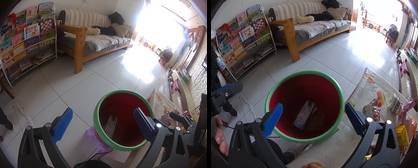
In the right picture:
How far does the camera sit from the wrappers at (372, 110) in mm? A rough figure will do.
168

How far does the camera sit from the carton at (304, 114) in mm? A rough figure will do.
357

Can you tell how far the table at (353, 135) is from the camera in mm? A rough figure will do.
174

distance from camera to pixel (287, 131) in mm? A rough figure will do.
215

Give me the range from the camera to the red bin at (335, 85). (Unit: mm) A rough figure will do.
244

What's the depth of pixel (342, 52) in this frame in mm? A rough figure will do.
1159

Looking at this photo, is pixel (333, 60) or pixel (326, 92) farther from where the picture was taken?
pixel (333, 60)

Camera-to-pixel (267, 128) range in mm? A rough figure will do.
60

